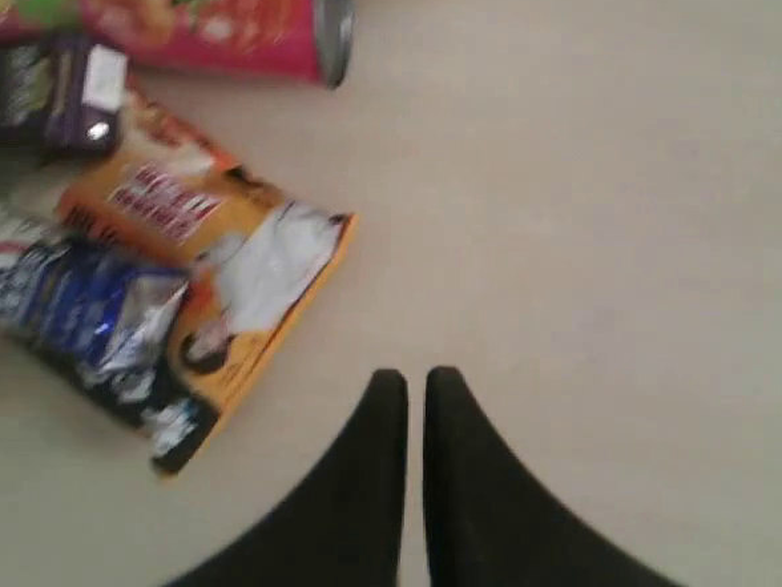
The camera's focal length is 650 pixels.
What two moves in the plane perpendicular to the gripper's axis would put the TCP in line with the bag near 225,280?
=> 8 centimetres to the left, 5 centimetres down.
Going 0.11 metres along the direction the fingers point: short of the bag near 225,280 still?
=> Yes.
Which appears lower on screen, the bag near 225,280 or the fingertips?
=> The fingertips.
